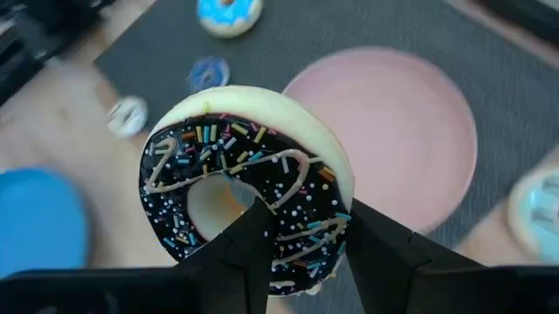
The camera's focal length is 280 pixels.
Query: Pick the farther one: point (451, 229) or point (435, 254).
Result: point (451, 229)
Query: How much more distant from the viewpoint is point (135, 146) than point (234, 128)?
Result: 10.5 inches
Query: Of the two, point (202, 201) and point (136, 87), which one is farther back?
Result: point (136, 87)
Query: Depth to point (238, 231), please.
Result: 3.0 inches
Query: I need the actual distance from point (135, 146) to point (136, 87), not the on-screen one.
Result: 3.3 inches
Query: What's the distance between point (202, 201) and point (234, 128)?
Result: 1.4 inches
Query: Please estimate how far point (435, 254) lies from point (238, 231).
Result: 1.9 inches
